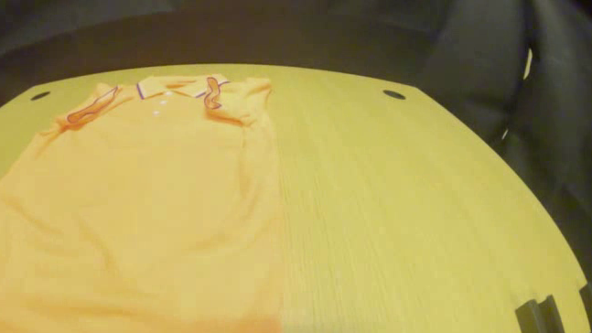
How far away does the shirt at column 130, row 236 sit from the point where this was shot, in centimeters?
18.0 cm.
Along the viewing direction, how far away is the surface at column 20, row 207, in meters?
0.175 m.
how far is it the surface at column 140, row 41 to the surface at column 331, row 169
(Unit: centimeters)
62.6 cm.
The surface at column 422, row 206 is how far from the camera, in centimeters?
27.6 cm.
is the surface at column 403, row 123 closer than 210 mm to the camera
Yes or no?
No.
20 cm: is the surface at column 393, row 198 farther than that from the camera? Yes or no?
Yes.
